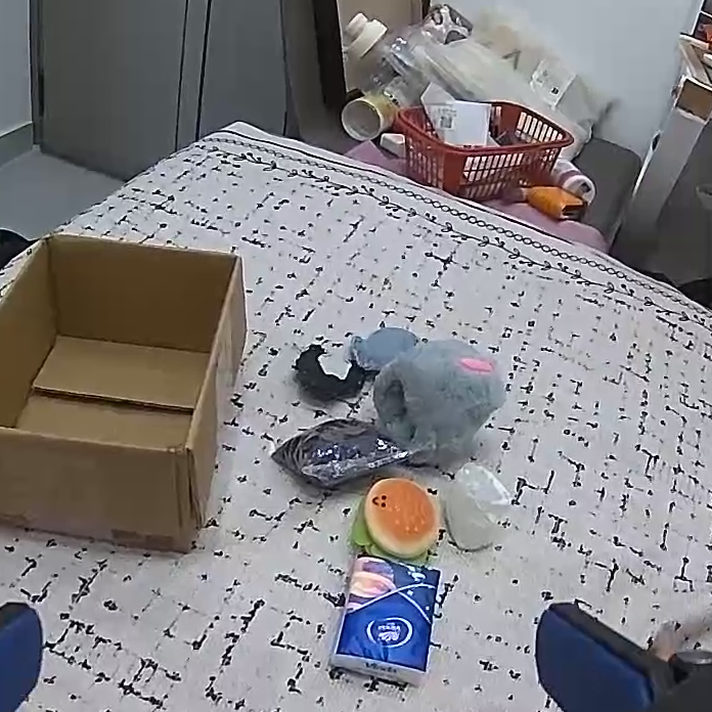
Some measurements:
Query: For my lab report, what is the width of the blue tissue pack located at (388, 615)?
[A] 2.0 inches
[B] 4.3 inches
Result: [A] 2.0 inches
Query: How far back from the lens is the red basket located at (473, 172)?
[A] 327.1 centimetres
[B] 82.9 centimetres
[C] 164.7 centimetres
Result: [B] 82.9 centimetres
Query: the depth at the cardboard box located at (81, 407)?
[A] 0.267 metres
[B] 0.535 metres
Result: [B] 0.535 metres
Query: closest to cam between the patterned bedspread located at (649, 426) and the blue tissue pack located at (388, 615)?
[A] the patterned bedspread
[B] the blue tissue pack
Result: [B] the blue tissue pack
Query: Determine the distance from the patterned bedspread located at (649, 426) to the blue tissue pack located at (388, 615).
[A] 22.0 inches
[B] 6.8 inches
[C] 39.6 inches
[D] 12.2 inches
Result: [D] 12.2 inches
